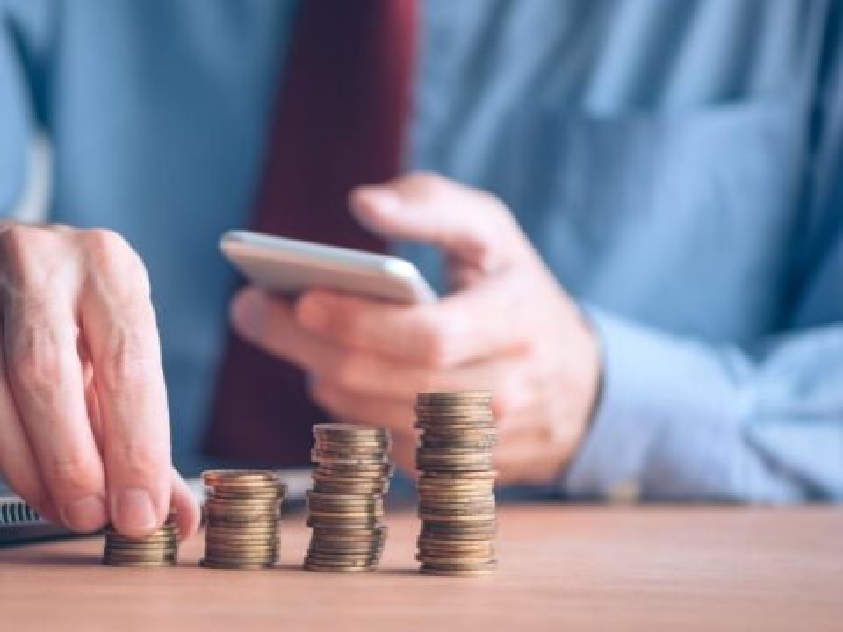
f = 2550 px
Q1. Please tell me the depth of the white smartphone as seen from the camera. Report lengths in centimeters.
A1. 90

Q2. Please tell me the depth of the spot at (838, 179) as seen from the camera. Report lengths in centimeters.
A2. 123

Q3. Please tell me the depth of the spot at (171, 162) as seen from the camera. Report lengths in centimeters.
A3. 127

